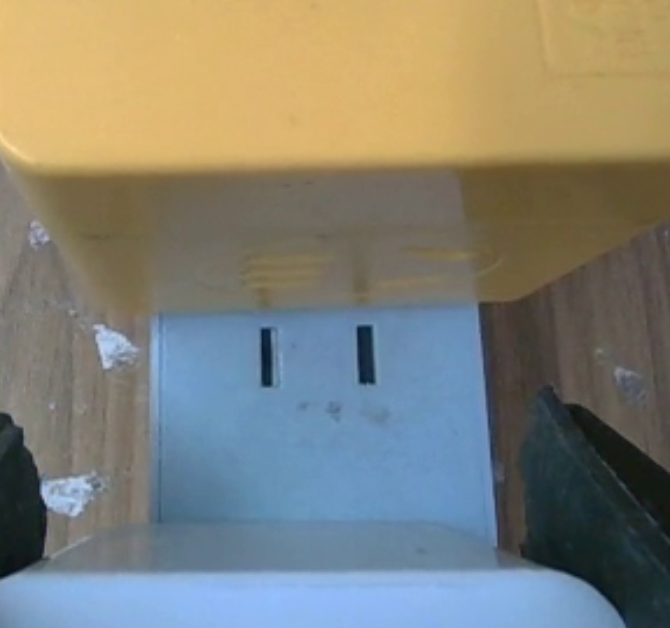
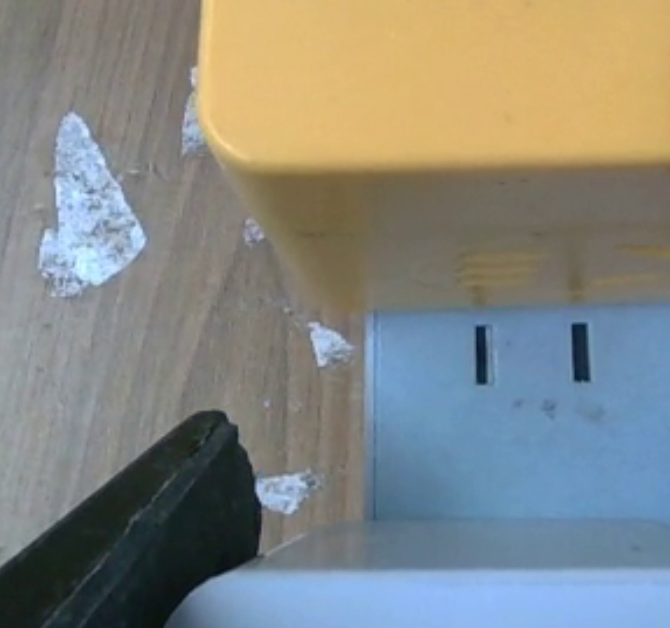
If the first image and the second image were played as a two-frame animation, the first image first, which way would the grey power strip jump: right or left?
right

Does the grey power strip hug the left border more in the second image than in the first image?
no

